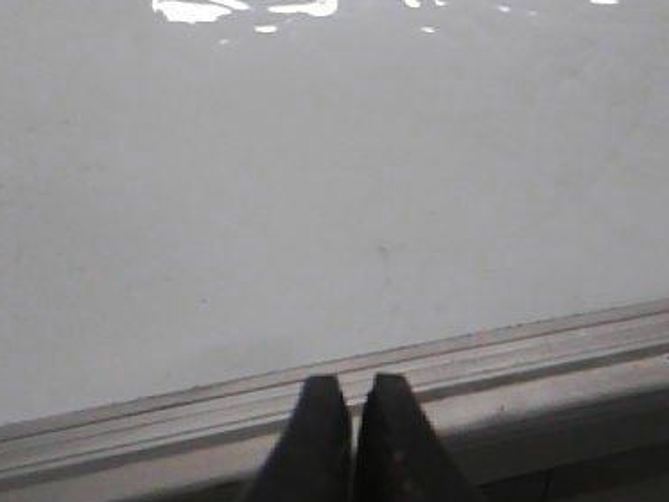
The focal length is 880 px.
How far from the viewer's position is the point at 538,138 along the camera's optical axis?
187 millimetres

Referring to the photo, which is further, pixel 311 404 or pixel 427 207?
pixel 427 207

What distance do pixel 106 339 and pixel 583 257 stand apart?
0.097 meters

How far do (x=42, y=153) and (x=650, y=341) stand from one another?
126 millimetres

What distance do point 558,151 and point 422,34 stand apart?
38 millimetres

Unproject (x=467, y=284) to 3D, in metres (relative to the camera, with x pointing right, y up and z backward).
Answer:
(0.027, -0.007, -0.181)

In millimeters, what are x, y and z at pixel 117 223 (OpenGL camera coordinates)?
(-42, 5, -171)

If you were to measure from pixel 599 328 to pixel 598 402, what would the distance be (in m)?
0.015

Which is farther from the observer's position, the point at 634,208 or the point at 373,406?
the point at 634,208

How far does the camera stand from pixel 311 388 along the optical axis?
0.108 meters

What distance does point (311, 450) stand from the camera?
92 millimetres

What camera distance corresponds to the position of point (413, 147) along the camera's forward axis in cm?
18.2

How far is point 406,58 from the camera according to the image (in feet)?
0.605

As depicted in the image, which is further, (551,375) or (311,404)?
(551,375)

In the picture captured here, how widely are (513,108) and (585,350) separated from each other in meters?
0.052

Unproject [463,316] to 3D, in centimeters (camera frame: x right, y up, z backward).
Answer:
(2.6, -1.3, -17.9)

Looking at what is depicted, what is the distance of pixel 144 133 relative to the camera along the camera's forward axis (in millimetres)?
174

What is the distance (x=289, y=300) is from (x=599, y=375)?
65mm

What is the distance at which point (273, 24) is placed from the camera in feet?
0.592

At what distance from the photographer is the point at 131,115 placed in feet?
0.569

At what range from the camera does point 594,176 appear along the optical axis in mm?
187
